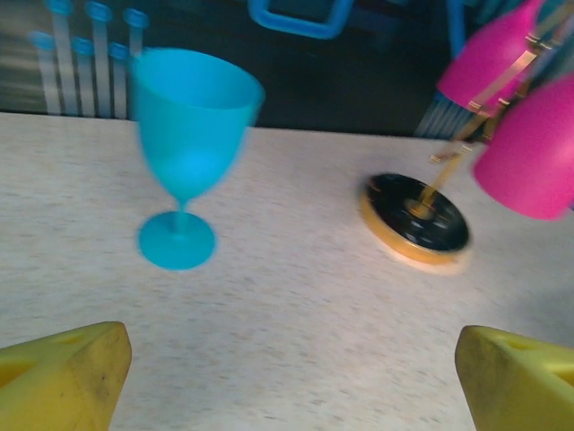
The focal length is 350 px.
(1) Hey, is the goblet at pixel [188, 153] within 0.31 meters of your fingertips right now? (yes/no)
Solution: yes
